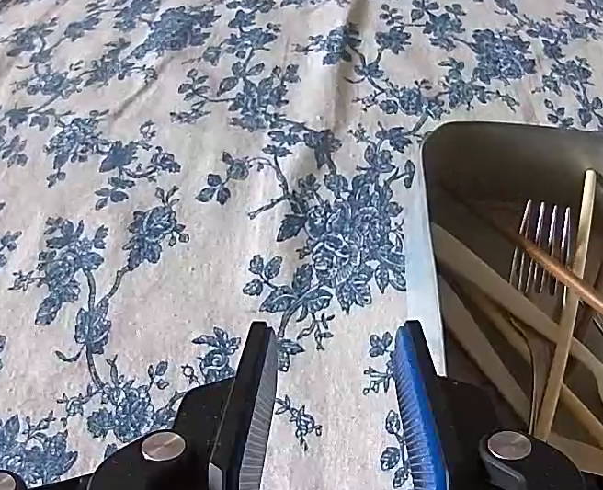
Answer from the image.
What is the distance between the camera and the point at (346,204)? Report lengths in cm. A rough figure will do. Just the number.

28

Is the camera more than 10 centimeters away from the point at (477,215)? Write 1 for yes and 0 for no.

1

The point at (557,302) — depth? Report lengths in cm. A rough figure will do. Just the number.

22

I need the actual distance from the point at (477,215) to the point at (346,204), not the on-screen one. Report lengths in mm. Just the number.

66

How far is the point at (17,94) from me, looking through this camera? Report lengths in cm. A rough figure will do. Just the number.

33

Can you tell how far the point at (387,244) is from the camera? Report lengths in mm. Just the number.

267

